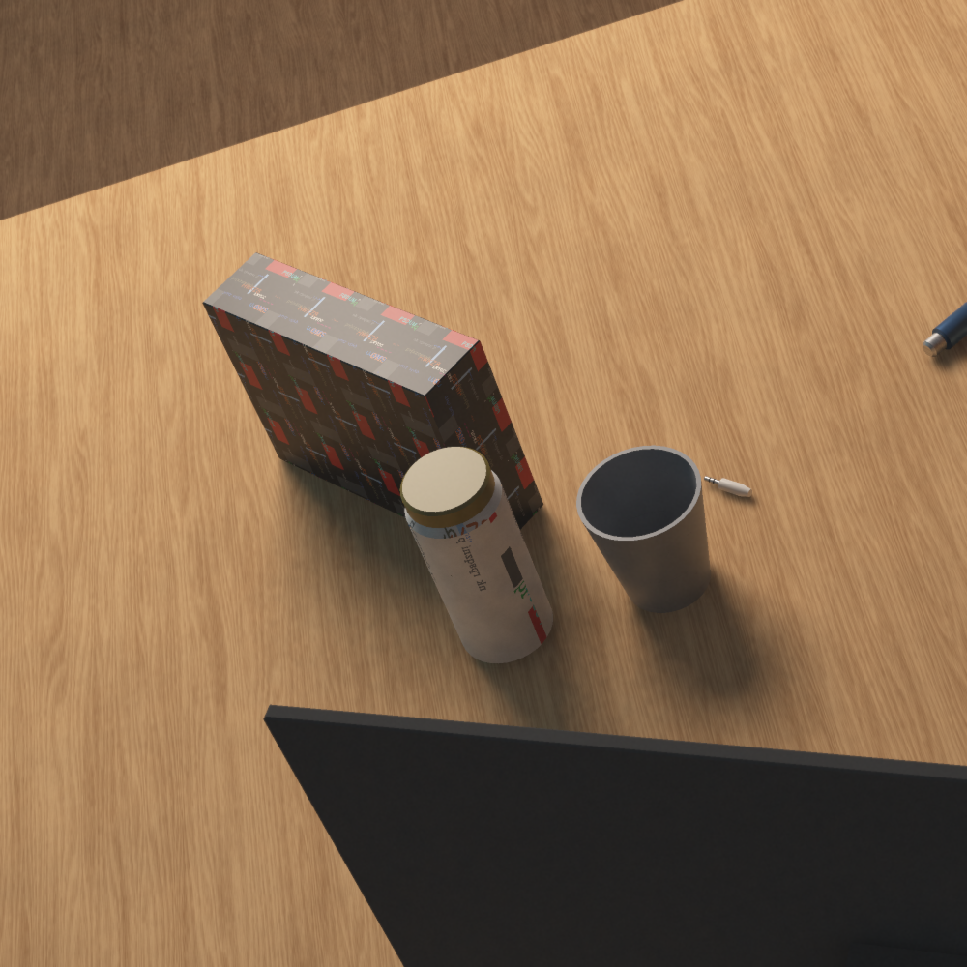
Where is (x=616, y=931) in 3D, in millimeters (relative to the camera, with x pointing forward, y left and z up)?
(1047, -60, -202)

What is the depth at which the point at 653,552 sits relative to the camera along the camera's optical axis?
1.46 meters

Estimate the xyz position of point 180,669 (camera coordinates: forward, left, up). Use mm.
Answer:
(1607, 210, -129)

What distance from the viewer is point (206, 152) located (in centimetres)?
365.0

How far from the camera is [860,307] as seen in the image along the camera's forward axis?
1.66 m

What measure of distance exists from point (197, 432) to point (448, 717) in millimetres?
380

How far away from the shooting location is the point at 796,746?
1.42 meters

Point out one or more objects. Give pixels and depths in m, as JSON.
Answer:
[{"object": "box", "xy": [362, 384], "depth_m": 1.534}, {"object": "cup", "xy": [642, 508], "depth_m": 1.532}]

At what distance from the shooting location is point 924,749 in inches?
54.63

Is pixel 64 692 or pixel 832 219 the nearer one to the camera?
pixel 64 692

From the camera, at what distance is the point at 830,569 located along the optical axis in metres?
1.50

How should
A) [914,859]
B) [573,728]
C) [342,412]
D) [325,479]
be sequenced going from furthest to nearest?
[325,479] > [342,412] > [573,728] > [914,859]

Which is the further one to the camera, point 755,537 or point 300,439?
point 300,439

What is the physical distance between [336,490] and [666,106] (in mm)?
450

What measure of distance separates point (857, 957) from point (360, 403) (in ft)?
2.21

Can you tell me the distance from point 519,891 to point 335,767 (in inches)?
4.19

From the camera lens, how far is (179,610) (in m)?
1.65

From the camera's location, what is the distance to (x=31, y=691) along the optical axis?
5.357 feet
